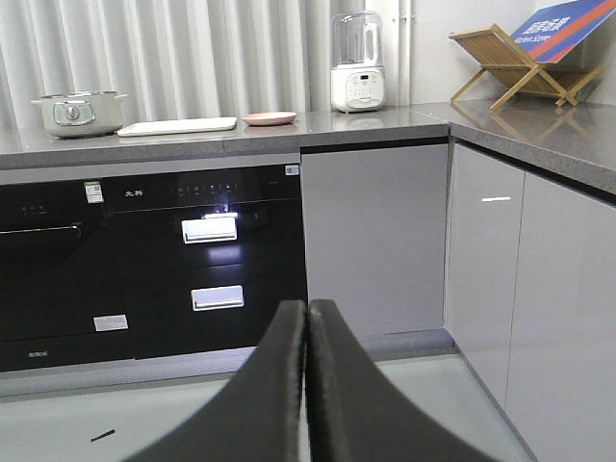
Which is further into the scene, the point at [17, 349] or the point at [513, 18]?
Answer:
The point at [513, 18] is the more distant one.
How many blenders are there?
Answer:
There is one blender.
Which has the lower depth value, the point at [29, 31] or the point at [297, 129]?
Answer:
The point at [297, 129] is nearer the lens.
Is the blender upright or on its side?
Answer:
The blender is upright.
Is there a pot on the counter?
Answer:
Yes, at the left.
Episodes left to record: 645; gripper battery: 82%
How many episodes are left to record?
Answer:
There are 645 episodes left to record.
